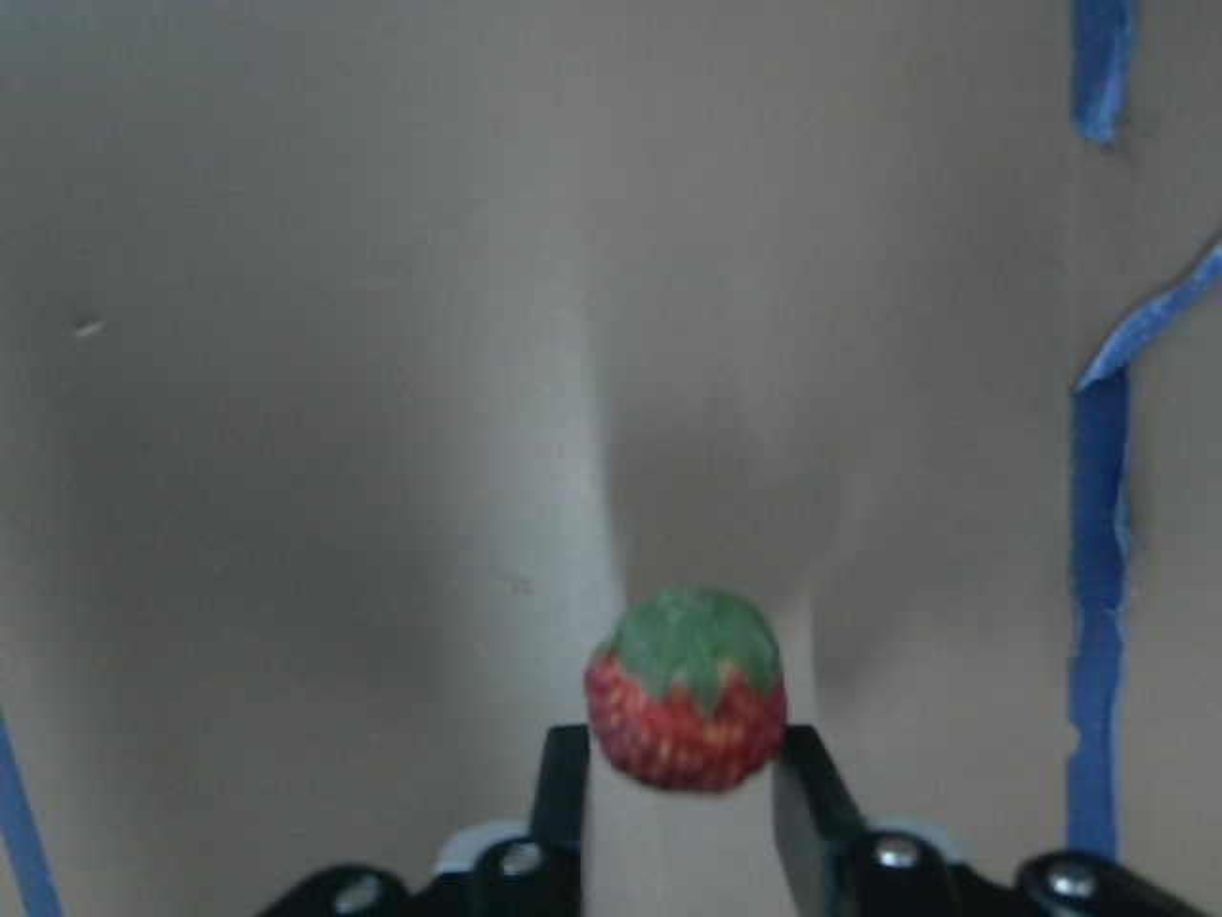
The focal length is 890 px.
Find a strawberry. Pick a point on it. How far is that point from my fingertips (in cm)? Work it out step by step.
Where the fingertips would meet: pixel (681, 781), depth ≈ 16.0 cm
Strawberry: pixel (684, 690), depth ≈ 14.4 cm
Ahead = object depth - fingertip depth = 14.4 - 16.0 = -1.6 cm
Right of the fingertips ≈ -0.1 cm
Down from the fingertips ≈ -2.1 cm
Straight-line distance = sqrt(ahead^2 + right^2 + down^2) = sqrt((-1.6)^2 + (-0.1)^2 + (-2.1)^2) = 2.6 cm
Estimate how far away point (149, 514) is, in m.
0.182
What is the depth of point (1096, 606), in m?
0.164
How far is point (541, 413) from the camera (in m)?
0.167
